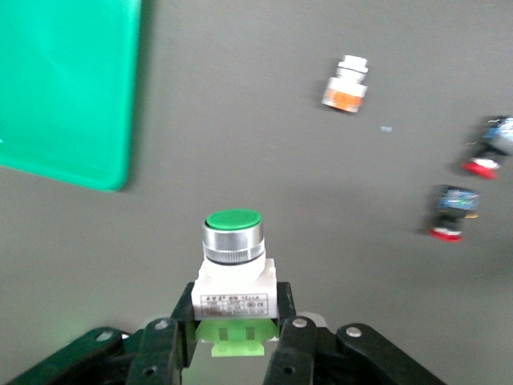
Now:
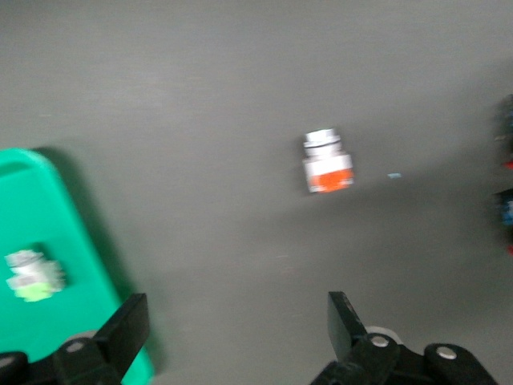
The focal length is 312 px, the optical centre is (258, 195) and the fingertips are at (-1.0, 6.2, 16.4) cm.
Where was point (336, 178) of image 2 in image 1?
[347, 101]
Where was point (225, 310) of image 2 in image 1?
[204, 167]
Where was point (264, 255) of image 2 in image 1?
[259, 137]
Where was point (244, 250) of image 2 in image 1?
[247, 125]
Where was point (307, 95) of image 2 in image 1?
[362, 27]
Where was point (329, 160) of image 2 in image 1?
[349, 84]
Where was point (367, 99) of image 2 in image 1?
[402, 56]
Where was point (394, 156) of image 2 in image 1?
[394, 113]
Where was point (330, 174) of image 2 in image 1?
[344, 95]
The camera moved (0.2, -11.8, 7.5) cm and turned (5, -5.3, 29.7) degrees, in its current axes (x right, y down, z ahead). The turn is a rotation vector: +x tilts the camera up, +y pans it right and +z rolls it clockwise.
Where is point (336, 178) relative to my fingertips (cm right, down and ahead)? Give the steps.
Match in image 1: (347, 101)
Lens distortion: small
Corrected for the turn = (347, 101) rotated by (-5, 5.3, -29.7) degrees = (323, 89)
Parallax in y = 89 − 178 = -89 px
Pixels from centre = 89 − 195 = -106 px
Depth = (focal length × move down − pixels from centre × move ahead) / parallax = (312 × (-11.8) − (-106) × 7.5) / (-89) = (-3681.6 − (-795)) / (-89) = -2886.6 / (-89) = 32.4 cm
Right of the camera = (x − centre x) × depth / focal length = (336 − 258) × 32.4 / 312 = 8.1 cm
Down from the camera = (y − centre y) × depth / focal length = (178 − 195) × 32.4 / 312 = -1.8 cm
Offset = (right, down, depth) − fingertips = (8.1, -1.8, 32.4) − (-1.0, 6.2, 16.4) = (9.1, -8.0, 16.0) cm
Between the fingers? no
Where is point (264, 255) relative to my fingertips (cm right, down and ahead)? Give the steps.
Match in image 1: (259, 137)
Lens distortion: small
Corrected for the turn = (259, 137) rotated by (-5, 5.3, -29.7) degrees = (265, 163)
Parallax in y = 163 − 255 = -92 px
Pixels from centre = 163 − 195 = -32 px
Depth = (focal length × move down − pixels from centre × move ahead) / parallax = (312 × (-11.8) − (-32) × 7.5) / (-92) = (-3681.6 − (-240)) / (-92) = -3441.6 / (-92) = 37.4 cm
Right of the camera ≈ 0.6 cm
Down from the camera ≈ 7.1 cm
Offset = (right, down, depth) − fingertips = (0.6, 7.1, 37.4) − (-1.0, 6.2, 16.4) = (1.6, 0.9, 21.0) cm
Between the fingers? no
